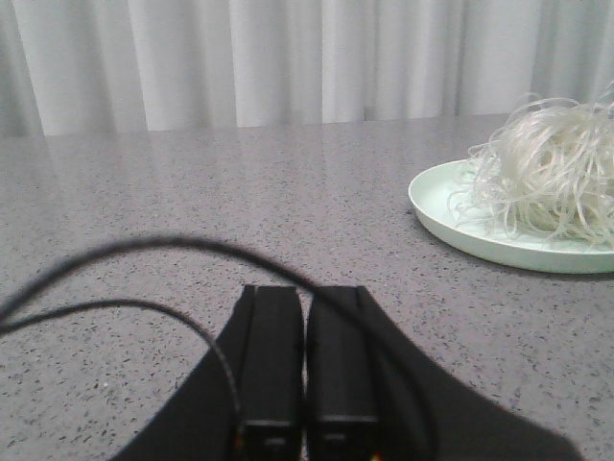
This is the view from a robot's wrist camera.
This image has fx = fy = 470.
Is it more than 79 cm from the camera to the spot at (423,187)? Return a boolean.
False
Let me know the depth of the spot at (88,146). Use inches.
25.2
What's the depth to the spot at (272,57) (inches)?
26.8
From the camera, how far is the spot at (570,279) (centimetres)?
28.5
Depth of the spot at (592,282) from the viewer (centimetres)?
27.9
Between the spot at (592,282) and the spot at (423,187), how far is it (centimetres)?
15.3
